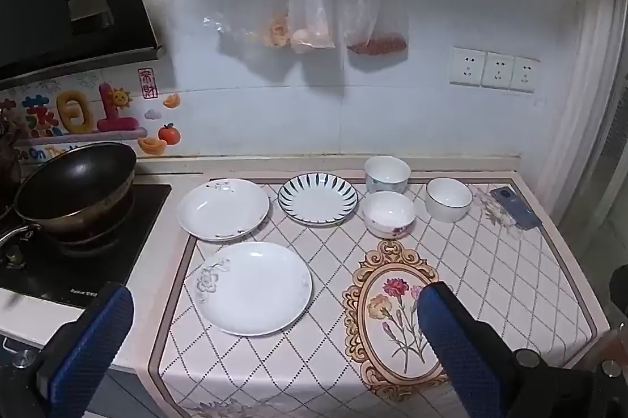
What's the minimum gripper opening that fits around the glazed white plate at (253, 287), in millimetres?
About 227 millimetres.
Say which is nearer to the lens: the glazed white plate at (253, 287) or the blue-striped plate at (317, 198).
The glazed white plate.
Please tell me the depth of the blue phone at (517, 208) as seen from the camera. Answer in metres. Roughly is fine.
About 0.72 metres.
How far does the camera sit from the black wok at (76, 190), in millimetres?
About 771 millimetres.
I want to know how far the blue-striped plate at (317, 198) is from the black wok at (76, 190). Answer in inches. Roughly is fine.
About 24 inches.
